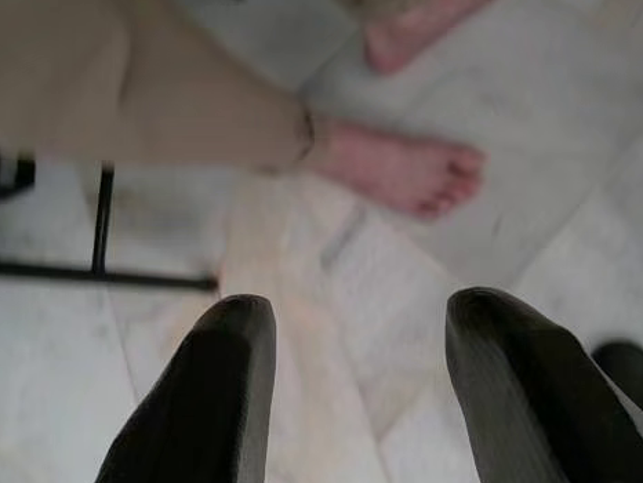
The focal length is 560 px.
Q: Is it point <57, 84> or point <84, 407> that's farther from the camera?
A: Between point <57, 84> and point <84, 407>, the one lying at greater depth is point <84, 407>.
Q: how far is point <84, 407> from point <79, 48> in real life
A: The estimated distance from point <84, 407> to point <79, 48> is 65.2 cm.
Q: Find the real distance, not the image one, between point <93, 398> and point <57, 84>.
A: A straight line from point <93, 398> to point <57, 84> would be 62.1 cm long.
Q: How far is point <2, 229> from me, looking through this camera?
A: By my estimate, point <2, 229> is 89.1 cm from the camera.
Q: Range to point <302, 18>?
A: Measured from the camera, point <302, 18> is 76.3 cm away.
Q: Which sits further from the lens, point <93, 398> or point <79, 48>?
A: Of point <79, 48> and point <93, 398>, the one farther from the camera is point <93, 398>.
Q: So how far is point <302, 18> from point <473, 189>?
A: Straight-line distance, point <302, 18> to point <473, 189>: 32.6 cm.
